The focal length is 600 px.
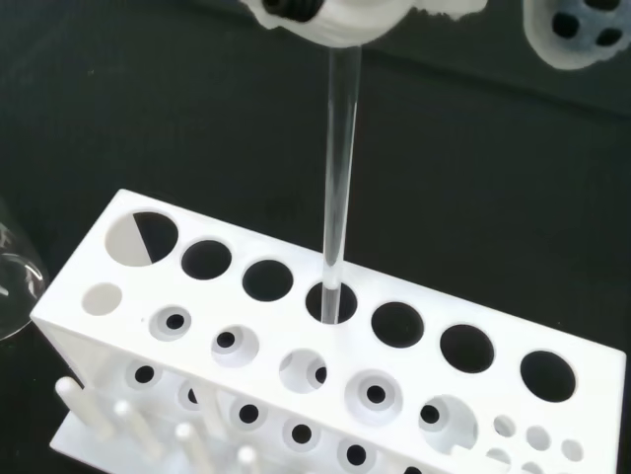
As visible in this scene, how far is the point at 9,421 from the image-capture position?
30.9 cm

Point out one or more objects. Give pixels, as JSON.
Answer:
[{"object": "glass rod", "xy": [337, 188]}]

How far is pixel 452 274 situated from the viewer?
362 millimetres

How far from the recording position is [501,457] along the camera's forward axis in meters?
0.223

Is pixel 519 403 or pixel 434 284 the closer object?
pixel 519 403

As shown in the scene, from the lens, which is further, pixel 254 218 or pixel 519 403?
pixel 254 218

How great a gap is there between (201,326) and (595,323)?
0.228m

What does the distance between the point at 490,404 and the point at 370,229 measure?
16.8 cm

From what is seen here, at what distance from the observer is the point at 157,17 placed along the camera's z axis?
0.494 m

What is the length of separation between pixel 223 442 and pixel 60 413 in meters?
0.086

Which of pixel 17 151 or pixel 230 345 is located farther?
pixel 17 151

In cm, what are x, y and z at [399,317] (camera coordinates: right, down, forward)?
(4.7, 4.6, 34.6)

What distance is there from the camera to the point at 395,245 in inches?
14.69

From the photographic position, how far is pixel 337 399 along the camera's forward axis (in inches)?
9.05

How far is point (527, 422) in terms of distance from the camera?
0.744 ft

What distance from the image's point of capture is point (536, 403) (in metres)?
0.231

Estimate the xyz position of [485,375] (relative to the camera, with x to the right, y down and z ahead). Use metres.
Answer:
(0.065, 0.054, 0.236)

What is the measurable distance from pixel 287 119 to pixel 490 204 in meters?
0.154
